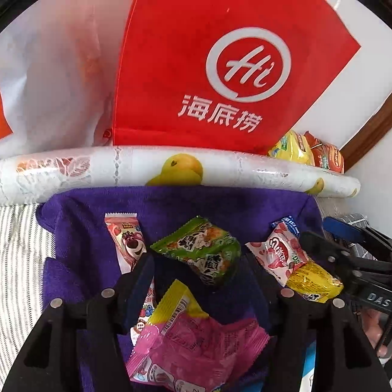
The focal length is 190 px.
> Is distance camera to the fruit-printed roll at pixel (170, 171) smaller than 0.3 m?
Yes.
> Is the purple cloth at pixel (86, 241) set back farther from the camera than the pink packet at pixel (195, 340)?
Yes.
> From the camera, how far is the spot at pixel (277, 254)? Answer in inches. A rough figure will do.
8 in.
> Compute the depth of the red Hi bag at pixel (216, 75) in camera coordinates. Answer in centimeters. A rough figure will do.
14 cm.
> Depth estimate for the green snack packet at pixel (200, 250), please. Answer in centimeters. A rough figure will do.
15 cm.
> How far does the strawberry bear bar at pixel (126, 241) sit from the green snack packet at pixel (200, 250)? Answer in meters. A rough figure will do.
0.06 m.
